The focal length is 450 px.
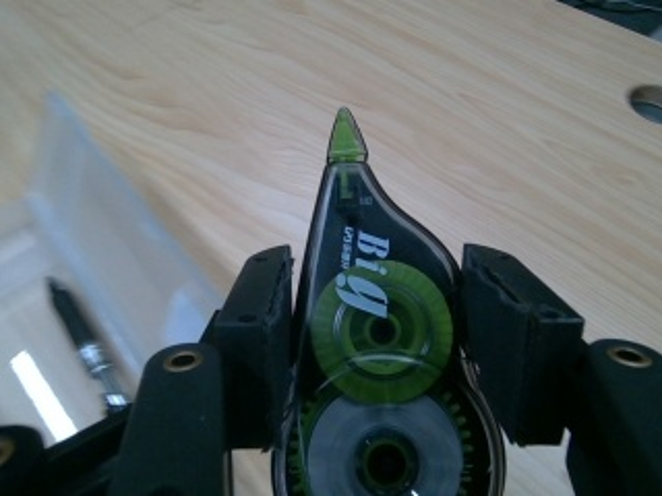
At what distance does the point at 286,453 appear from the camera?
3.39 inches

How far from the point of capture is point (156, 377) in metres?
0.06

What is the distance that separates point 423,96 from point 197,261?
215 mm

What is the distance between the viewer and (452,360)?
8.8 centimetres

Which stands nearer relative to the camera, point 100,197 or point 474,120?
point 100,197

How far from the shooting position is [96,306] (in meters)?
0.26

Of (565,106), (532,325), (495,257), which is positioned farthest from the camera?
(565,106)

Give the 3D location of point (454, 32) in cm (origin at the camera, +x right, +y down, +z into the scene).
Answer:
(11.1, -19.4, 40.0)

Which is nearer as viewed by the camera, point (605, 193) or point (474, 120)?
point (605, 193)

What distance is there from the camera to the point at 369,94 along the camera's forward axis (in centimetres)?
35.4

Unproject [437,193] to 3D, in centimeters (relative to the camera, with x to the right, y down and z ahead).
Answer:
(7.1, -3.6, 29.8)

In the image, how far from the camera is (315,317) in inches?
3.56

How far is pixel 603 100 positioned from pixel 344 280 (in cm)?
35.5

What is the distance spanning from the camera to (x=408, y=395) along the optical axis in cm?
8.6

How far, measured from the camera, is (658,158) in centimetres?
31.4

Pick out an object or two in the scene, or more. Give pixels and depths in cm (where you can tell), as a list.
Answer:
- case [15, 259]: 27.4 cm
- green-and-clear correction tape dispenser [371, 300]

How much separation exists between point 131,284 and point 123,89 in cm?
18.5
